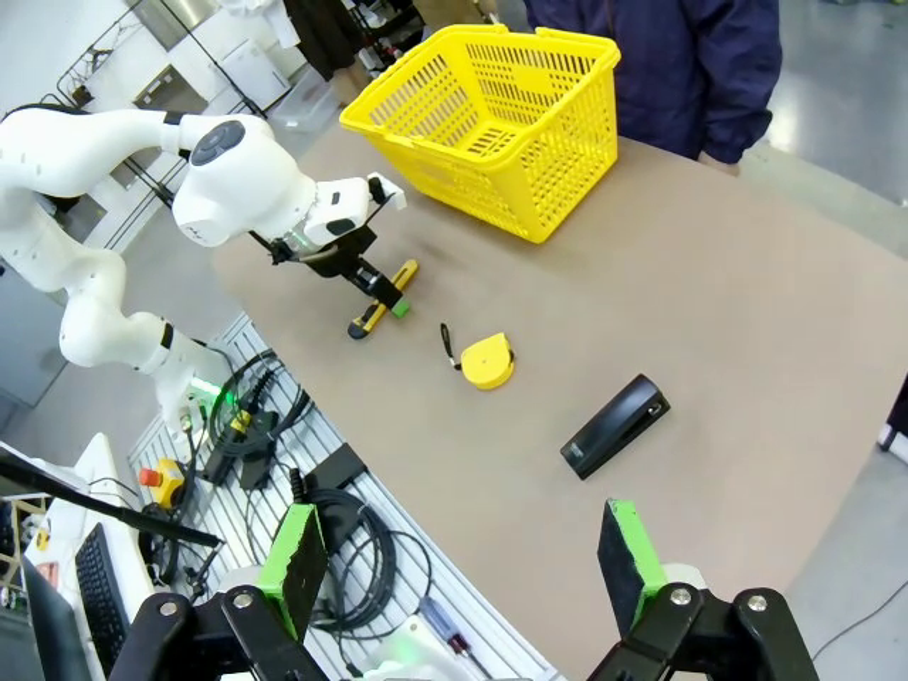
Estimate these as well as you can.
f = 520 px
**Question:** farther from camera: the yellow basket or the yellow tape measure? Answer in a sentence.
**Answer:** Given the yellow basket and the yellow tape measure, the farther one from the lens is the yellow basket.

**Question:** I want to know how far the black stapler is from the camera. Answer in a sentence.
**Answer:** The z-distance from the camera to the black stapler is 46.9cm.

